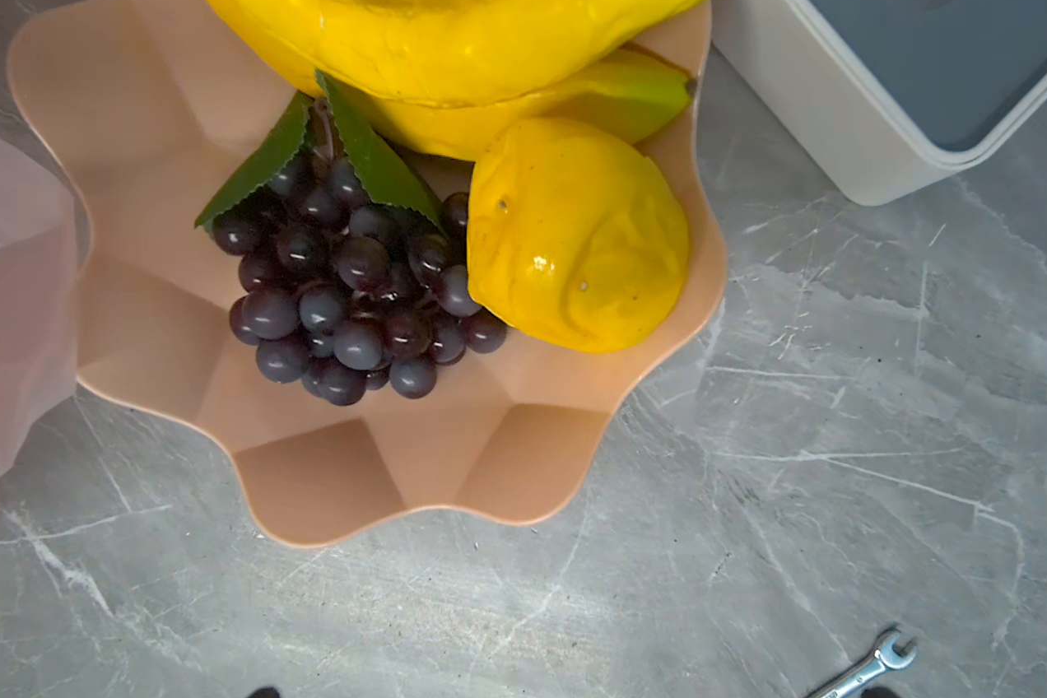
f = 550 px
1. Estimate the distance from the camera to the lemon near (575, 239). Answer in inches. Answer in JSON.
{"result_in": 6.7}
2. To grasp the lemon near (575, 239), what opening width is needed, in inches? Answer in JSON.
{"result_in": 3.0}
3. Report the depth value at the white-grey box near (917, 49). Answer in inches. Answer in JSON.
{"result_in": 8.0}
